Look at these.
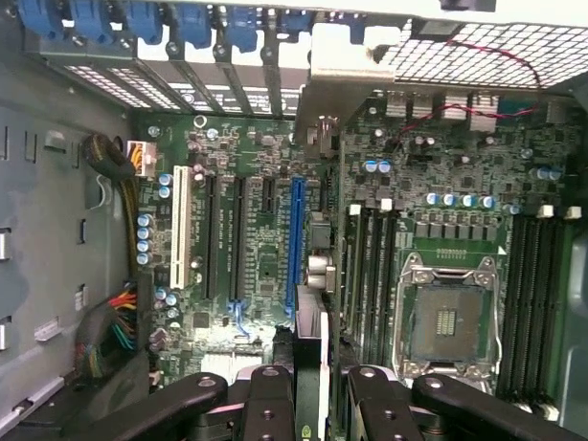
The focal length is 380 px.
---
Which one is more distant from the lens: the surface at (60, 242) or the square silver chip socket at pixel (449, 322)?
Probably the square silver chip socket at pixel (449, 322).

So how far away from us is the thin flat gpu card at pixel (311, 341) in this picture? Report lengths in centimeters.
That's 12.7 cm.

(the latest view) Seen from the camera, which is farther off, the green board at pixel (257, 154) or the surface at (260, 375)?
The green board at pixel (257, 154), by depth.

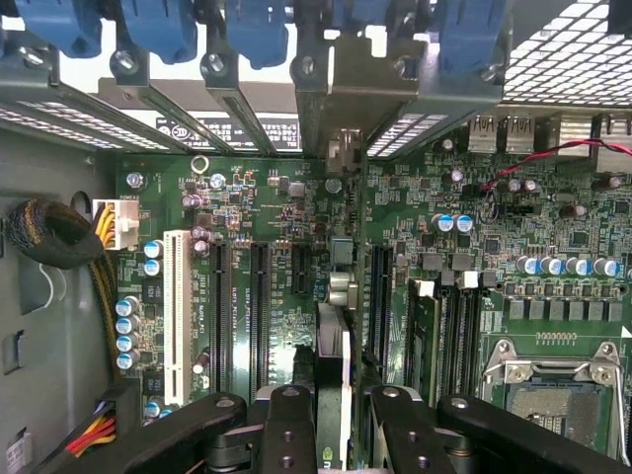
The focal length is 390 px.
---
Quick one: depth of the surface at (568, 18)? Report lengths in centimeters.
About 9.0 cm.

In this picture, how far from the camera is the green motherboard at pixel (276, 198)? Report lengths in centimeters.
Around 19.7 cm.

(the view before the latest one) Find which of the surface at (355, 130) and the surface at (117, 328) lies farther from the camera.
The surface at (355, 130), I'd say.

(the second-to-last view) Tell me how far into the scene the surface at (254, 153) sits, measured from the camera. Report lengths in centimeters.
About 27.2 cm from the camera.

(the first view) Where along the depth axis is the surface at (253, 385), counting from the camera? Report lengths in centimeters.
Depth: 10.0 cm.

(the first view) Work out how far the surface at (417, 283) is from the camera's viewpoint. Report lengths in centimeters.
Roughly 27.4 cm from the viewpoint.

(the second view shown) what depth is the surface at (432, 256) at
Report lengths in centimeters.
Looks like 19.7 cm.

